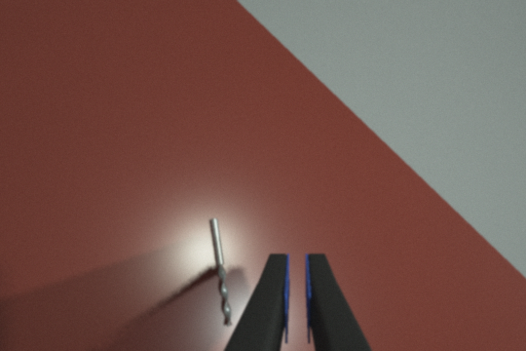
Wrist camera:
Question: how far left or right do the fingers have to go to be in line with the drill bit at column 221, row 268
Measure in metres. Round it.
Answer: 0.04m left

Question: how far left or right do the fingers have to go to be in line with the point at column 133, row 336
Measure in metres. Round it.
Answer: 0.08m left

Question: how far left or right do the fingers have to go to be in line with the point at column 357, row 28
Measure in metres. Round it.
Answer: 0.06m right

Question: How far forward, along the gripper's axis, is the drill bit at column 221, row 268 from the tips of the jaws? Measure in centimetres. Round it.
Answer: 4cm

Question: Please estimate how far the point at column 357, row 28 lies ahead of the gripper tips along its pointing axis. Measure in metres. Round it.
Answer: 0.19m

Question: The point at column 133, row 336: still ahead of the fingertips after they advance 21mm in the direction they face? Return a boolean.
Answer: false

